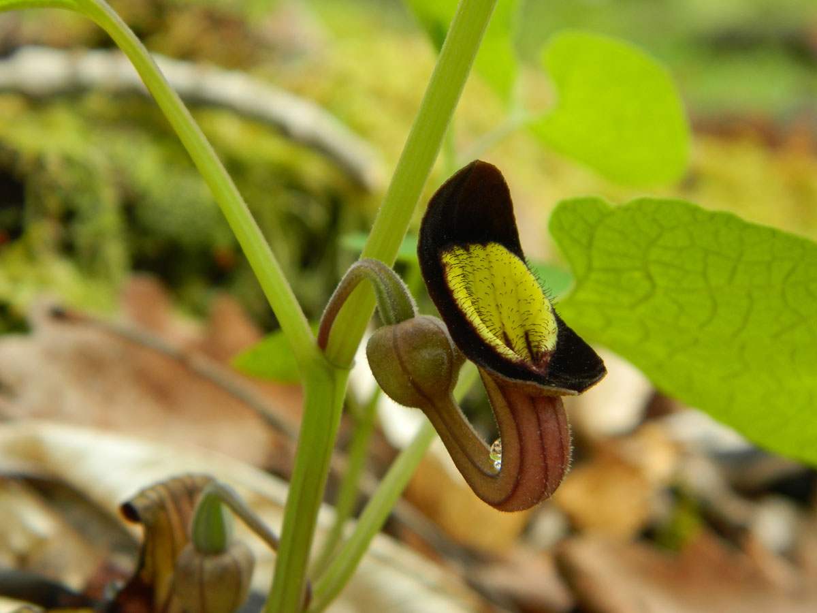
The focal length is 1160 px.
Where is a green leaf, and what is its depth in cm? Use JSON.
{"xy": [613, 109], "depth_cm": 15.6}
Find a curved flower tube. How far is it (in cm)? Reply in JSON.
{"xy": [501, 342], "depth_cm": 8.2}
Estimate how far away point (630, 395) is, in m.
0.230
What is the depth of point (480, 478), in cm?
8.4
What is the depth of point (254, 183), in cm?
20.8
